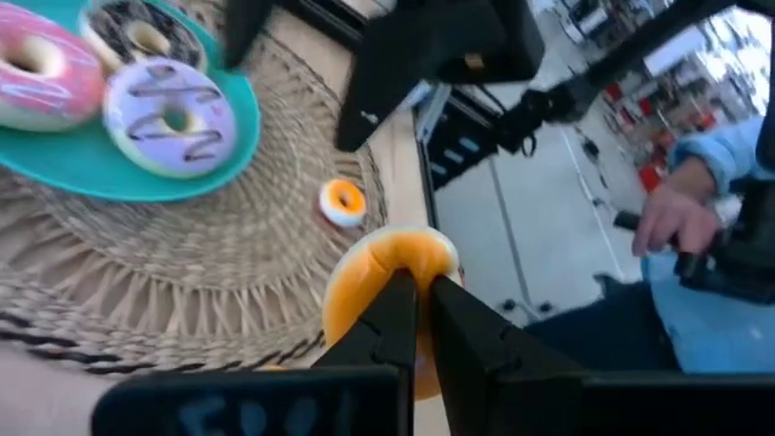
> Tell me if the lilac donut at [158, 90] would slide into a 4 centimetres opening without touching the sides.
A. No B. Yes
A.
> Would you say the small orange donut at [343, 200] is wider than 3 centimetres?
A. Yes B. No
A.
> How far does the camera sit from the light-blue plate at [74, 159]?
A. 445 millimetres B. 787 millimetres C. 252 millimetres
C.
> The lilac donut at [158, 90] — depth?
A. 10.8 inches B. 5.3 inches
A.
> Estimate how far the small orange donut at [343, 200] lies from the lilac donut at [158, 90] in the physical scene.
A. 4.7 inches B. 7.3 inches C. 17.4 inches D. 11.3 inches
B.
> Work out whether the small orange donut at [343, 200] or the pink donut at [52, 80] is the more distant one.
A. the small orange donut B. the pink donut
A.
